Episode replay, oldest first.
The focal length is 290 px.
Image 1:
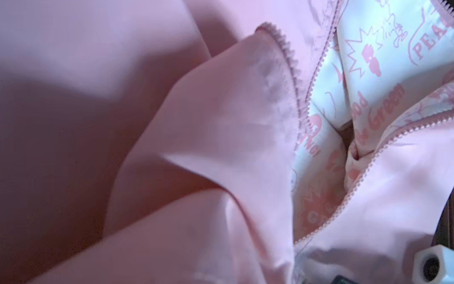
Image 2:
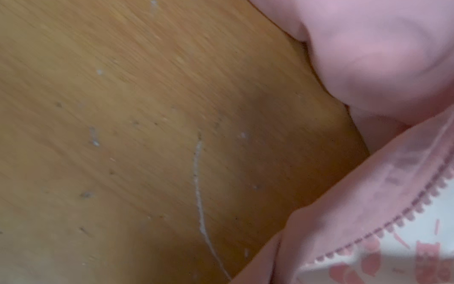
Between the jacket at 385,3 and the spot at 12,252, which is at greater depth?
The jacket at 385,3
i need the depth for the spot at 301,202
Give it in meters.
0.155 m
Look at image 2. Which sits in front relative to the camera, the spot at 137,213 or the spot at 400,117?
The spot at 137,213
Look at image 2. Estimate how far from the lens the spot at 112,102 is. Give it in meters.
0.137 m
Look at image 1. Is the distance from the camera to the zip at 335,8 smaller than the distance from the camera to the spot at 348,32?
Yep
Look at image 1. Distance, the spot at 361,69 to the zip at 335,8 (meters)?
0.063 m
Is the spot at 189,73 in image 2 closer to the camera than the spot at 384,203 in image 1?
Yep
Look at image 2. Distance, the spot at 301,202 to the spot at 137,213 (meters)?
0.085 m
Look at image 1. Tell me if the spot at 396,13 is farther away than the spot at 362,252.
Nope
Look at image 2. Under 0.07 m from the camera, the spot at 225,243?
Nope
